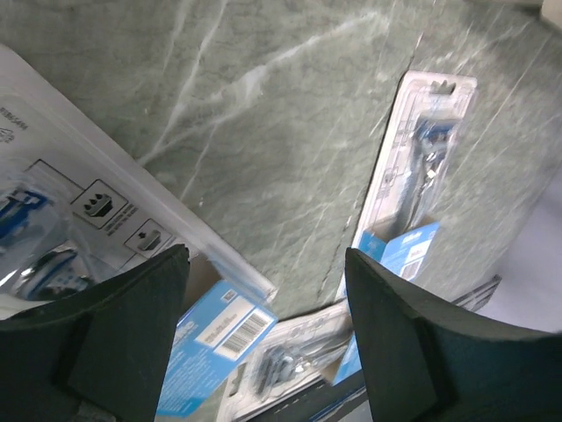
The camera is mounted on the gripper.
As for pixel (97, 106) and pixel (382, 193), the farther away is pixel (382, 193).
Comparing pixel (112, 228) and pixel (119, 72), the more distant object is pixel (112, 228).
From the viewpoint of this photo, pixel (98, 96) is 117 millimetres away.
